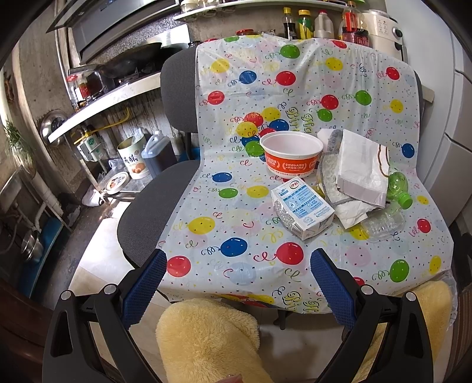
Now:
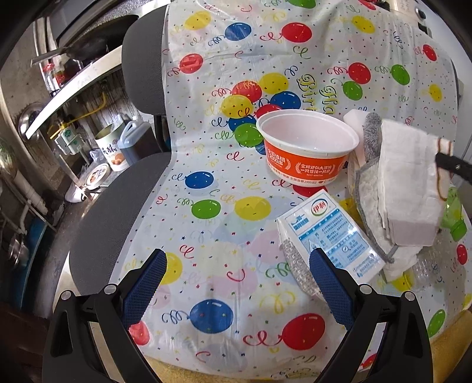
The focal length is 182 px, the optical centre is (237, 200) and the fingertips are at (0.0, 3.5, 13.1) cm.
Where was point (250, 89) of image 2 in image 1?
[256, 118]
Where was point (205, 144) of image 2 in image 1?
[225, 154]
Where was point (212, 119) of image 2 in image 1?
[230, 138]
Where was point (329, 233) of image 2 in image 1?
[300, 197]
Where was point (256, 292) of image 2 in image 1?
[260, 232]
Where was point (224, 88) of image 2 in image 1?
[238, 117]
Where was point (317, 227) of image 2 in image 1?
[293, 194]
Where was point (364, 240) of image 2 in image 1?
[321, 200]
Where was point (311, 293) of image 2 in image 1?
[291, 228]
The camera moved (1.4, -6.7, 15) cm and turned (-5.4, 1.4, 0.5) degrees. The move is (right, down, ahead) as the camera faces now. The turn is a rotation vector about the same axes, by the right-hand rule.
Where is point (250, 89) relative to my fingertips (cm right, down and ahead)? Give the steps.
Same point in image 1: (256, 118)
Lens distortion: too large to triangulate
Estimated depth ~ 25.9 cm
Right of the camera ~ 2.2 cm
Down from the camera ~ -18.5 cm
From the fingertips = (right, down, depth) - fingertips = (2.2, -18.5, 25.9) - (0.0, 3.5, 13.1) = (2.2, -22.0, 12.8) cm
Would closing now pinch that exact spot? no
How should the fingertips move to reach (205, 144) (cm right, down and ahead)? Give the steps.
Same point in image 1: (225, 154)
Lens distortion: small
Without the rotation = (225, 154) rotated by (5.4, -1.4, -0.5) degrees = (220, 135)
Disparity in x = 220 - 205 = 15 px
Pixels from centre = 220 - 237 = -17 px
Depth = (focal length * move right - pixels from centre * move ahead) / disparity = (182 * 1.4 - (-17) * 15) / 15 = (254.8 - (-255)) / 15 = 509.8 / 15 = 34.0 cm
Right of the camera ~ -6.2 cm
Down from the camera ~ -11.1 cm
From the fingertips = (right, down, depth) - fingertips = (-6.2, -11.1, 34.0) - (0.0, 3.5, 13.1) = (-6.2, -14.6, 20.9) cm
Would closing now pinch that exact spot? no
